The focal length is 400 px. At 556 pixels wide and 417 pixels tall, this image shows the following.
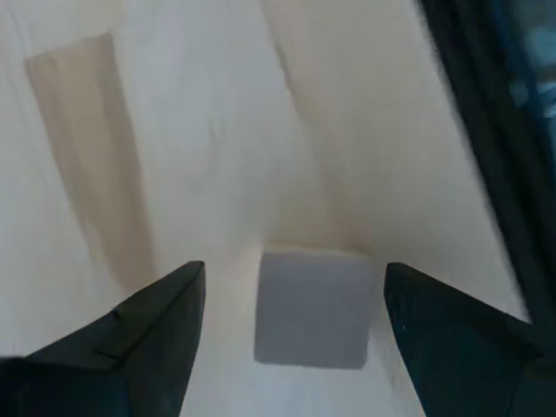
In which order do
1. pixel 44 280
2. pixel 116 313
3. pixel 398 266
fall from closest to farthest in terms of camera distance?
pixel 116 313
pixel 398 266
pixel 44 280

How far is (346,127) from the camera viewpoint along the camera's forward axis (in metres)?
0.138

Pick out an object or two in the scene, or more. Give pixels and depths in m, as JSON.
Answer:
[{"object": "black frame rail", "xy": [507, 150], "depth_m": 0.140}]

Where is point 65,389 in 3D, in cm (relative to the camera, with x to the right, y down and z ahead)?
(-2.3, 1.9, 4.0)

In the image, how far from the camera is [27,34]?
0.134m

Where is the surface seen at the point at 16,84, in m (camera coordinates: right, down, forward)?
(-0.091, -0.043, 0.133)

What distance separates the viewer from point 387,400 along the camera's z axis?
0.445 feet

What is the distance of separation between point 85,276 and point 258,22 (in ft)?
0.349

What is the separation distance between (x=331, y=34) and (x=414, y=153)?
0.167ft

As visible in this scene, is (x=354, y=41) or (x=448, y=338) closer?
(x=448, y=338)

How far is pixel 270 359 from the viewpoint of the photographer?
4.09 inches

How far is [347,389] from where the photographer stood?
0.135 metres

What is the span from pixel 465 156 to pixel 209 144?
0.294 feet

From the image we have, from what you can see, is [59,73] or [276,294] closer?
[276,294]

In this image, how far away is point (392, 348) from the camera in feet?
0.448

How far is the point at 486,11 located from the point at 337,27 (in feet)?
0.171

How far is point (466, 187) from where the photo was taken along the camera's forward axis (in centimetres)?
14.0

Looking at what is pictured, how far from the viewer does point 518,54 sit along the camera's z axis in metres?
0.141
